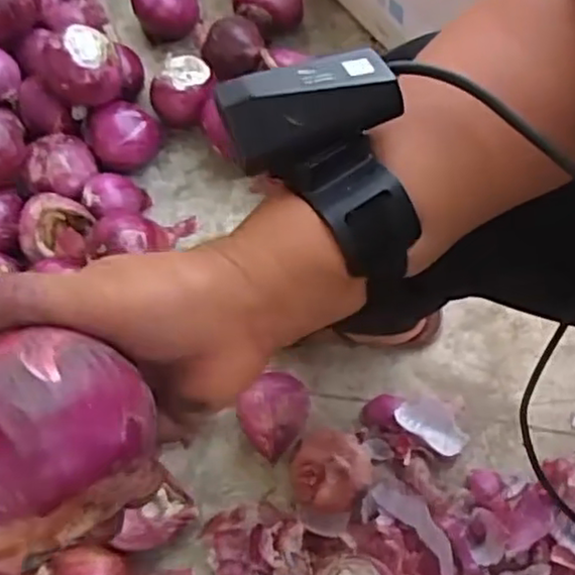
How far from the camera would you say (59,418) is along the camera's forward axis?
0.728 ft

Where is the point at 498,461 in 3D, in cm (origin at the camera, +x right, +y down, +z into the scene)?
(23.6, 19.4, 73.8)

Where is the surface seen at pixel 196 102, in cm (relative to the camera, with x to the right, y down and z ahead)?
(-11.2, -23.6, 91.0)

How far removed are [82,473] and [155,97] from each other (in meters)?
0.768

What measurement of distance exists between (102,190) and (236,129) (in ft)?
2.047

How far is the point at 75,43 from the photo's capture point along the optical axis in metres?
0.821

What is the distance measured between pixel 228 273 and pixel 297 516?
1.698ft

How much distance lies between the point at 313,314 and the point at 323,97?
3.48 inches

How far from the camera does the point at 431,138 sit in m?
0.290

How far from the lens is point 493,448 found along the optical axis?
745 mm

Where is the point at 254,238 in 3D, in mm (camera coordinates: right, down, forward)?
(-12, -19, 277)

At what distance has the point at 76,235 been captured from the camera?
82.3cm

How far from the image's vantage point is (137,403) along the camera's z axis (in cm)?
23.8

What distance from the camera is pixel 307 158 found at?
27.8 cm

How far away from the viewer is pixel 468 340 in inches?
31.66

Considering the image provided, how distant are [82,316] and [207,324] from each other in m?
0.044

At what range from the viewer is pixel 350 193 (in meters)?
0.281

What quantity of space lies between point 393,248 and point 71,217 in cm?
62.6
